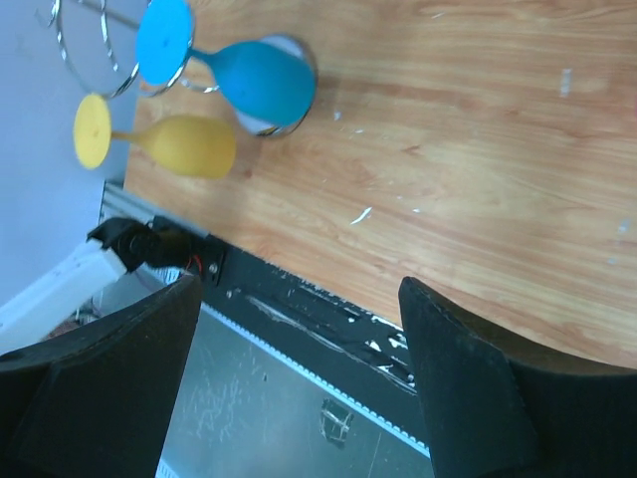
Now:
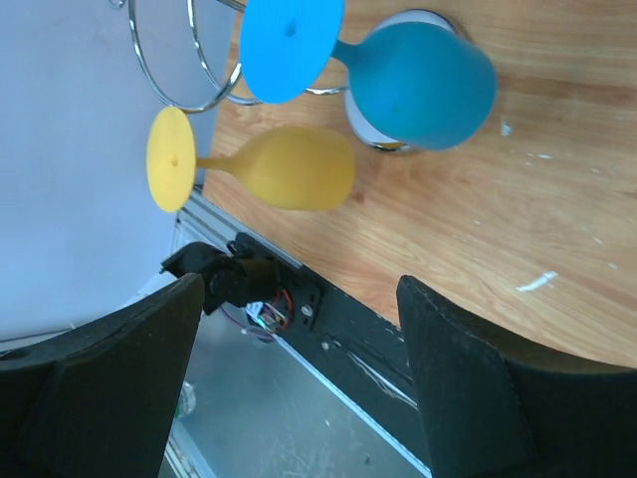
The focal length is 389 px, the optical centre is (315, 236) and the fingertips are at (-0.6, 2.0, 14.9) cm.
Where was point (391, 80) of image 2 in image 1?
[238, 76]
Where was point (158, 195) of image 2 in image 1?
[83, 158]
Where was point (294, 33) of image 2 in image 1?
[167, 44]
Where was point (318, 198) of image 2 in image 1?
[209, 166]
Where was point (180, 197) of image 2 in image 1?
[99, 157]
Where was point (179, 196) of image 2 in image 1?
[98, 156]
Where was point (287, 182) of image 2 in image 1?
[182, 152]
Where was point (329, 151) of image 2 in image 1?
[215, 132]
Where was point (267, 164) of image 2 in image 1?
[166, 138]
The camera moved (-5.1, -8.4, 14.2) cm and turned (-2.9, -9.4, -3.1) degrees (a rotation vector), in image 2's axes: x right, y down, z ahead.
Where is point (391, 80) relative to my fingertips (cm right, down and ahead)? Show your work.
Same point in image 1: (238, 76)
Lens distortion: small
Without the rotation = (238, 76) rotated by (2.9, 9.4, 3.1) degrees = (311, 53)
Disparity in x = 311 − 391 = -80 px
Pixels from centre = 311 − 315 = -4 px
Depth = (focal length × move right − pixels from centre × move ahead) ÷ disparity = (389 × (-5.1) − (-4) × 14.2) ÷ (-80) = (-1983.9 − (-56.8)) ÷ (-80) = -1927.1 ÷ (-80) = 24.1 cm
Right of the camera = (x − centre x) × depth ÷ focal length = (391 − 315) × 24.1 ÷ 389 = 4.7 cm
Down from the camera = (y − centre y) × depth ÷ focal length = (80 − 236) × 24.1 ÷ 389 = -9.7 cm
Offset = (right, down, depth) − fingertips = (4.7, -9.7, 24.1) − (-0.6, 2.0, 14.9) = (5.3, -11.7, 9.2) cm
Is that point where the fingertips would close? no
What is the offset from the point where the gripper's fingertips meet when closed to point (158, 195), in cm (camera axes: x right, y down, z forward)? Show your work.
Same point in image 1: (83, 158)
Lens distortion: small
Without the rotation = (83, 158) rotated by (2.9, 9.4, 3.1) degrees = (165, 134)
Disparity in y = 134 − 195 = -61 px
Pixels from centre = 134 − 236 = -102 px
Depth = (focal length × move down − pixels from centre × move ahead) ÷ disparity = (389 × (-8.4) − (-102) × 14.2) ÷ (-61) = (-3267.6 − (-1448.4)) ÷ (-61) = -1819.2 ÷ (-61) = 29.8 cm
Right of the camera = (x − centre x) × depth ÷ focal length = (158 − 315) × 29.8 ÷ 389 = -12.0 cm
Down from the camera = (y − centre y) × depth ÷ focal length = (195 − 236) × 29.8 ÷ 389 = -3.1 cm
Offset = (right, down, depth) − fingertips = (-12.0, -3.1, 29.8) − (-0.6, 2.0, 14.9) = (-11.4, -5.1, 14.9) cm
Is that point where the fingertips would close? no
